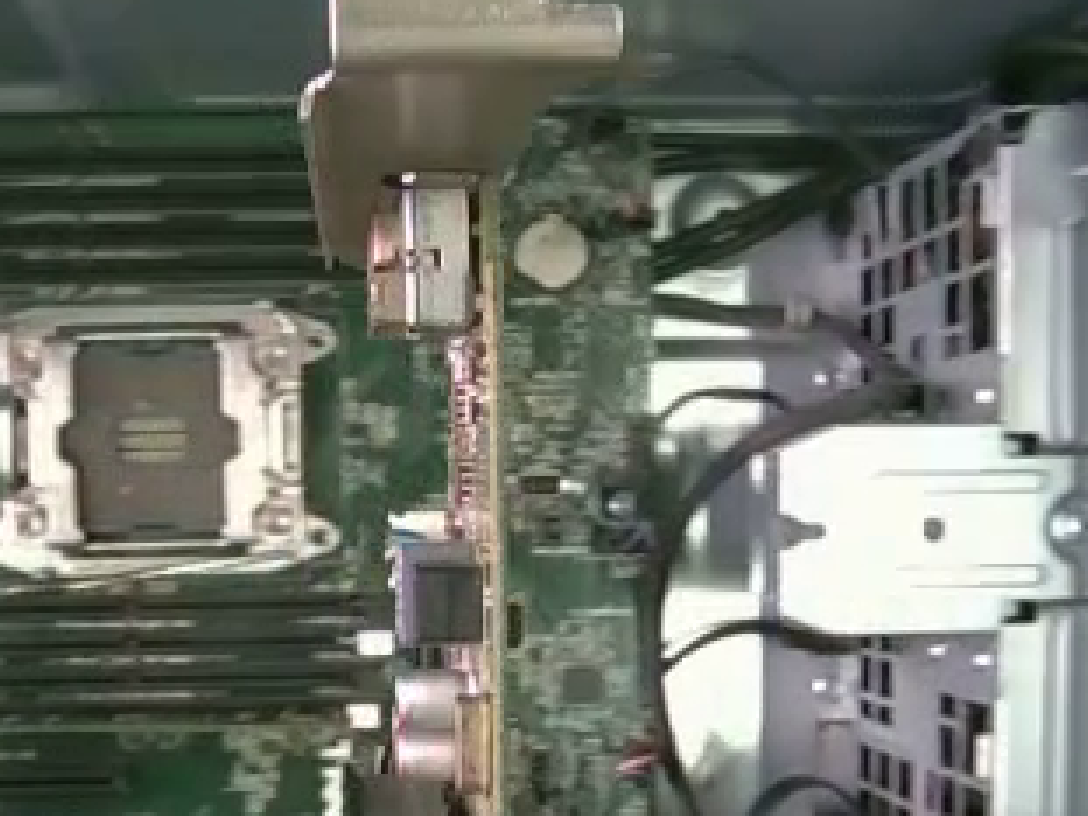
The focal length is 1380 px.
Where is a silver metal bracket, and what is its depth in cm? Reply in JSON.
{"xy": [911, 523], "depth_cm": 31.8}
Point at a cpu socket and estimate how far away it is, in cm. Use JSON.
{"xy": [148, 418], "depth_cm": 38.7}
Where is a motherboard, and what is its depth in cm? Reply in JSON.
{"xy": [40, 495], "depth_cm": 38.7}
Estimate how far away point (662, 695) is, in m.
0.394
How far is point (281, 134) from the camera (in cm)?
38.3
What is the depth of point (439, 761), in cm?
15.0
